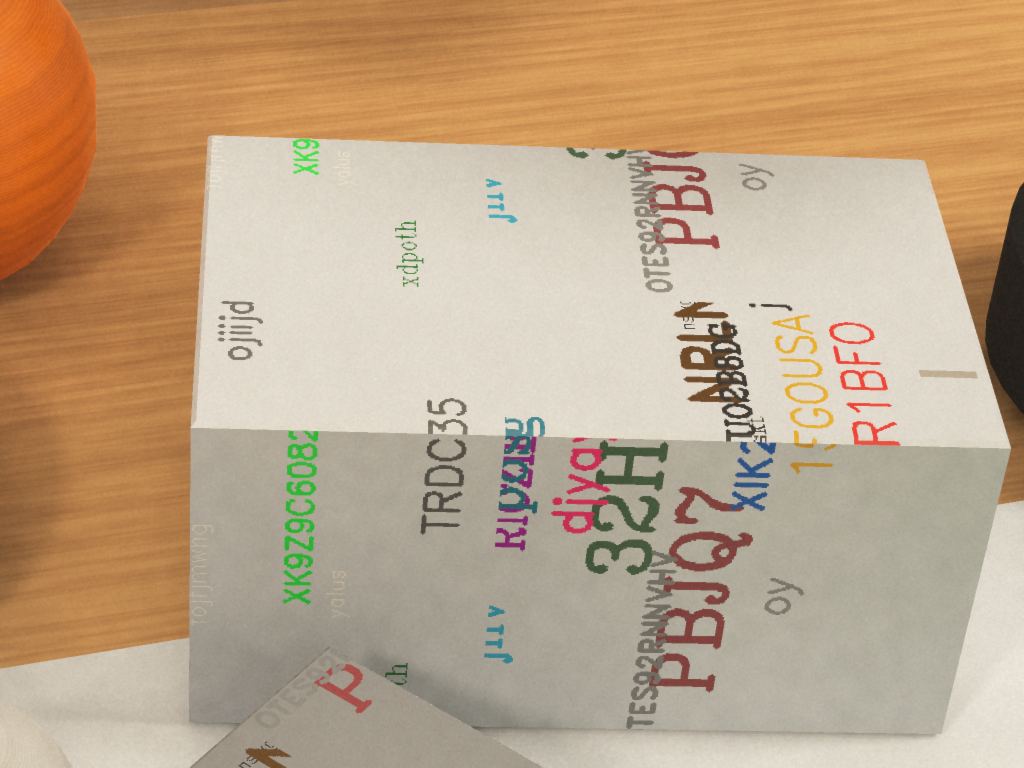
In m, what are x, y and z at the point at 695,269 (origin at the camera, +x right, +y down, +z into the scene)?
(0.030, -0.019, 0.460)

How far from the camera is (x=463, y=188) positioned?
0.473 metres

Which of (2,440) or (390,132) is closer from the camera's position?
(2,440)

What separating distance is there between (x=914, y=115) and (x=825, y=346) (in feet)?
0.631

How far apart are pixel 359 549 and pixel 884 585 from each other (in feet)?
0.278

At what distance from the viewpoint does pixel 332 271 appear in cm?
45.2

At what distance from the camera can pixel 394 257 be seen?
45.6 cm

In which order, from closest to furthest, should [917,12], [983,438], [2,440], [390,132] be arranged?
[983,438]
[2,440]
[390,132]
[917,12]

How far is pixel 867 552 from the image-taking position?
44.2 cm

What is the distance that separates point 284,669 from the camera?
1.482ft

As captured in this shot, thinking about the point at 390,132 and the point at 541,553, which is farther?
the point at 390,132

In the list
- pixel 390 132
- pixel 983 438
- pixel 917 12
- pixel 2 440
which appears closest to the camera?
pixel 983 438

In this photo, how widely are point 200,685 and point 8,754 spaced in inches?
2.39

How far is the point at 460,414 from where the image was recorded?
42.5 centimetres

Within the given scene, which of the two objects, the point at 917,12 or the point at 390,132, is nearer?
the point at 390,132

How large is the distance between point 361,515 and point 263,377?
2.6 centimetres

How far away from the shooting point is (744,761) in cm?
46.2

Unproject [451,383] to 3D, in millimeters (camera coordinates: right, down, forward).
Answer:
(-9, 0, 431)

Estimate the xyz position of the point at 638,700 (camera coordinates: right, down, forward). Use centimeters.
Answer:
(2.1, 5.2, 46.0)

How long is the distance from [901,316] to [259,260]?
0.345 ft

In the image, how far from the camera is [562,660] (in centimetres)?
45.4

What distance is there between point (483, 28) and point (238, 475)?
23.9 centimetres

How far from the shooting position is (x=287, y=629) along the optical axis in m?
0.446
